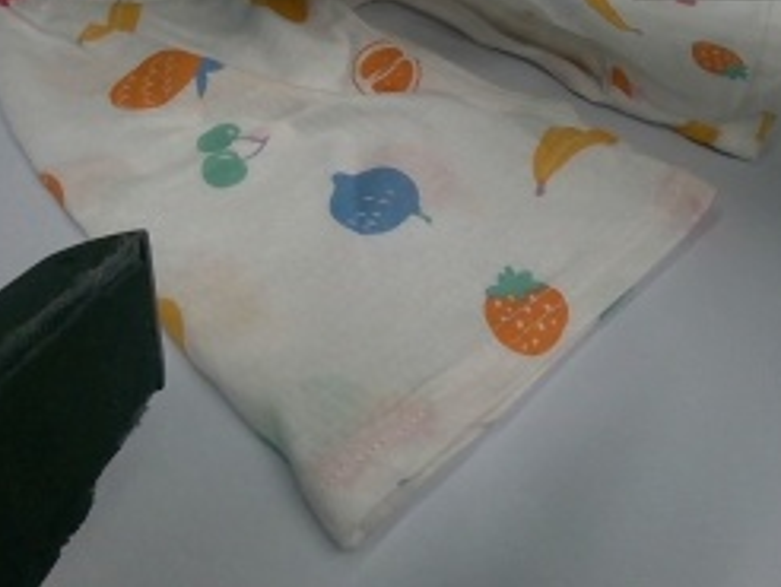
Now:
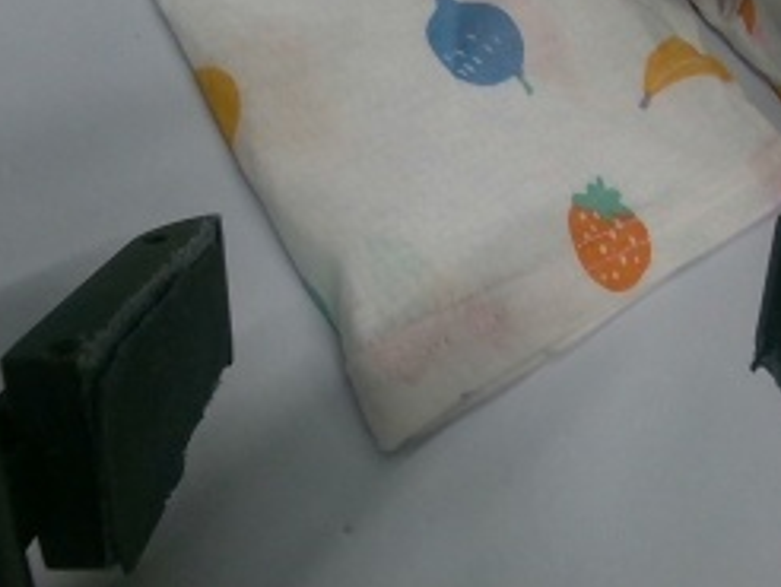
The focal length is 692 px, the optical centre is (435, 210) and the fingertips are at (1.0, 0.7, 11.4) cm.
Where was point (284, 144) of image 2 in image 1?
[221, 335]
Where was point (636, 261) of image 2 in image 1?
[553, 323]
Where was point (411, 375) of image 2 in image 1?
[348, 479]
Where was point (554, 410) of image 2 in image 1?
[504, 475]
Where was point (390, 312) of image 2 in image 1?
[325, 435]
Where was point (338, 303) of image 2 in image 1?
[281, 440]
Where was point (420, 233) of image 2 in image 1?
[348, 365]
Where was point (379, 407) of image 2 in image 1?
[328, 513]
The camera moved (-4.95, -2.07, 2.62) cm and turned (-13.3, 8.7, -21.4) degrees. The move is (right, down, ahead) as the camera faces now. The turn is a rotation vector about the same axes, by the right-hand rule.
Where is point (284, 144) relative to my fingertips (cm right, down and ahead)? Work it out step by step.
Same point in image 1: (221, 335)
Lens distortion: small
Corrected for the turn = (221, 335) rotated by (13.3, -8.7, 21.4) degrees = (99, 67)
Disparity in x = 99 - 284 = -185 px
Pixels from centre = 99 - 435 = -336 px
Depth = (focal length · move right - pixels from centre · move ahead) / disparity = (692 · (-4.95) - (-336) · 2.62) / (-185) = (-3425.4 - (-880.32)) / (-185) = -2545.08 / (-185) = 13.8 cm
Right of the camera = (x - centre x) · depth / focal length = (284 - 435) · 13.8 / 692 = -3.0 cm
Down from the camera = (y - centre y) · depth / focal length = (144 - 210) · 13.8 / 692 = -1.3 cm
From the fingertips = (right, down, depth) - fingertips = (-3.0, -1.3, 13.8) - (1.0, 0.7, 11.4) = (-4.0, -2.0, 2.4) cm
Is that point where the fingertips would close? no
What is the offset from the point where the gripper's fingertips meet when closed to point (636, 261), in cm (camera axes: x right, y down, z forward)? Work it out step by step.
Same point in image 1: (553, 323)
Lens distortion: small
Corrected for the turn = (553, 323) rotated by (13.3, -8.7, 21.4) degrees = (429, 179)
Disparity in x = 429 - 636 = -207 px
Pixels from centre = 429 - 435 = -6 px
Depth = (focal length · move right - pixels from centre · move ahead) / disparity = (692 · (-4.95) - (-6) · 2.62) / (-207) = (-3425.4 - (-15.72)) / (-207) = -3409.68 / (-207) = 16.5 cm
Right of the camera = (x - centre x) · depth / focal length = (636 - 435) · 16.5 / 692 = 4.8 cm
Down from the camera = (y - centre y) · depth / focal length = (261 - 210) · 16.5 / 692 = 1.2 cm
From the fingertips = (right, down, depth) - fingertips = (4.8, 1.2, 16.5) - (1.0, 0.7, 11.4) = (3.8, 0.5, 5.1) cm
Is that point where the fingertips would close? no
